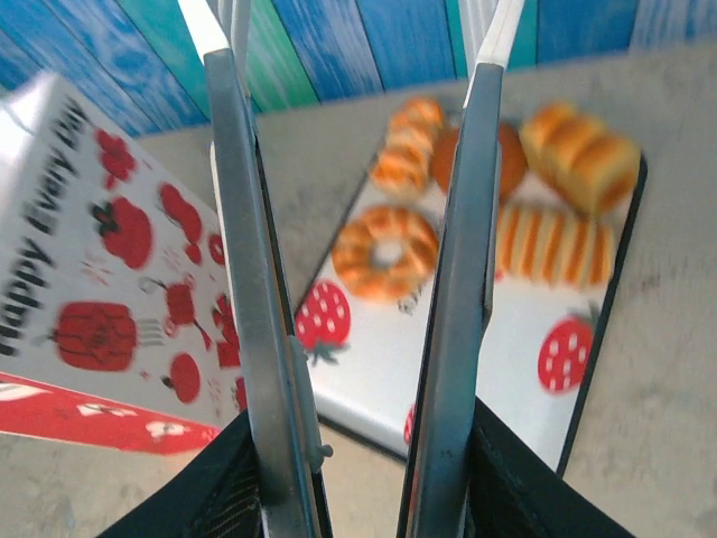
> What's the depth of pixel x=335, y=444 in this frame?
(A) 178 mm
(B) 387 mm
(B)
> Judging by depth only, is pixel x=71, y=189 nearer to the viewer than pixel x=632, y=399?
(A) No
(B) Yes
(B)
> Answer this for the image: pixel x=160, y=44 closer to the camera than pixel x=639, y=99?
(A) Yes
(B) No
(B)
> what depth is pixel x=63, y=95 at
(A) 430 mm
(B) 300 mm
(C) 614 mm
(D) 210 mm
(B)
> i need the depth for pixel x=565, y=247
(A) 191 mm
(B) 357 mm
(B)
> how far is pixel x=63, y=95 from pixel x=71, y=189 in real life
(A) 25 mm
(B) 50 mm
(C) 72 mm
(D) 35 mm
(C)
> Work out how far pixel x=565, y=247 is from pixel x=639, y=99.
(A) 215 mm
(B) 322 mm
(A)
